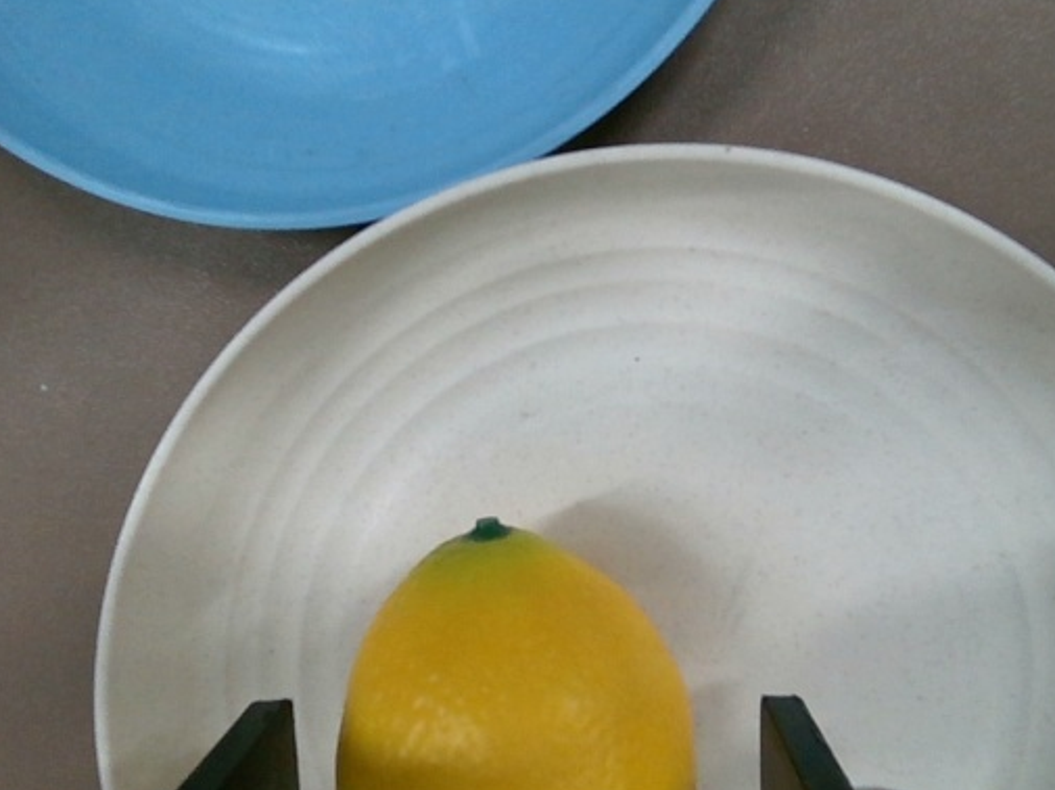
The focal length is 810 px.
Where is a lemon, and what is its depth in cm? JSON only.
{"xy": [519, 770], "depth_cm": 12.2}
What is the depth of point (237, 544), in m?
0.17
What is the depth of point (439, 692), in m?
0.13
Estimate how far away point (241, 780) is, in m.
0.13
